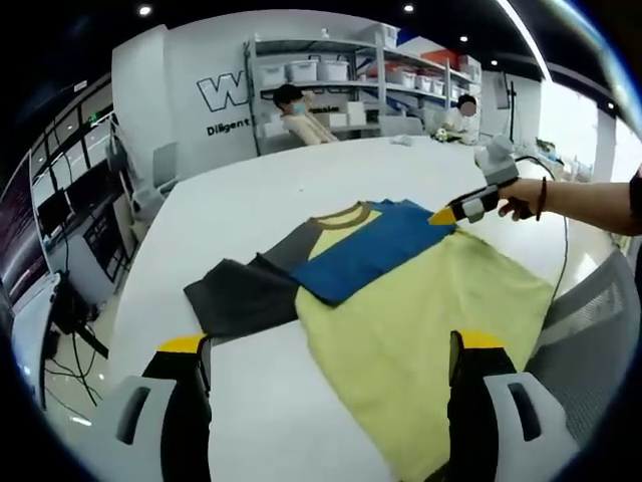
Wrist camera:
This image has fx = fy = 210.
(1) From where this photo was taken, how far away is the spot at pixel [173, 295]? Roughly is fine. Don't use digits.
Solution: Twenty-eight centimetres.
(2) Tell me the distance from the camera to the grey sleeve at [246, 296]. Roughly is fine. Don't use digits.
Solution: Twenty-seven centimetres.
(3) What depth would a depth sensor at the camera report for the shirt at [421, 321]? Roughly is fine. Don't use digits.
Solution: Twenty-two centimetres.
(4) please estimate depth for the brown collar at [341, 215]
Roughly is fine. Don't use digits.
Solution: Forty-three centimetres.
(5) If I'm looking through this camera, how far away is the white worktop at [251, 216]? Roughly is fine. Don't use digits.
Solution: Forty-seven centimetres.
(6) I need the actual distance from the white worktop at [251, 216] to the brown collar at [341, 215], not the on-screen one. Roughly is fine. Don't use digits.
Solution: Twenty-one centimetres.
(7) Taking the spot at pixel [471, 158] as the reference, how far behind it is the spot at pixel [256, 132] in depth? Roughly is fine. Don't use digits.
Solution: One hundred forty-three centimetres.
